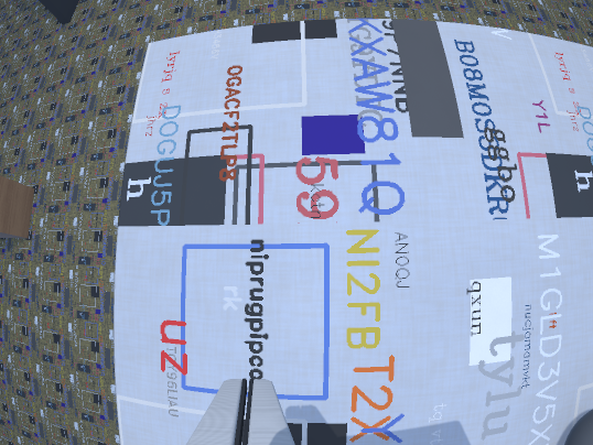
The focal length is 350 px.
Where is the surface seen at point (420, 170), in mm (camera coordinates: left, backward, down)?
(-68, -181, -28)

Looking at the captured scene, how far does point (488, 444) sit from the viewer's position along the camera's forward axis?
14.8 centimetres

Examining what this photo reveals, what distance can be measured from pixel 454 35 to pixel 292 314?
0.20m

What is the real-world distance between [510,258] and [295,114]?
14.7 cm

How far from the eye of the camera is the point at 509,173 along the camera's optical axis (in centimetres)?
17.5

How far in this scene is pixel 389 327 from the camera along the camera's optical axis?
16.7 cm

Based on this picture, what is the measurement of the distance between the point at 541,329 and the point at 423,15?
52.89 inches

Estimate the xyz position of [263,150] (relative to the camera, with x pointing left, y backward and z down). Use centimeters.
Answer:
(1.8, -19.2, -4.1)

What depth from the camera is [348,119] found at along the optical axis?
0.19 meters

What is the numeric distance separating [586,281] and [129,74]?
1492mm

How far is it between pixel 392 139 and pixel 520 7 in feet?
5.21

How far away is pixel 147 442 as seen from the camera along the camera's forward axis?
0.546ft

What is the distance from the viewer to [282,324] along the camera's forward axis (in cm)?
17.3

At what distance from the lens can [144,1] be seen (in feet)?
4.23

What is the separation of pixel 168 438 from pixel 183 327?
2.80 inches

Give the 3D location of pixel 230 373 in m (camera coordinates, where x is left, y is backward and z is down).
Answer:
(0.034, -0.171, 0.081)

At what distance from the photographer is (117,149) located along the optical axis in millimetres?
1143

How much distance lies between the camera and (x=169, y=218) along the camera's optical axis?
0.623 ft
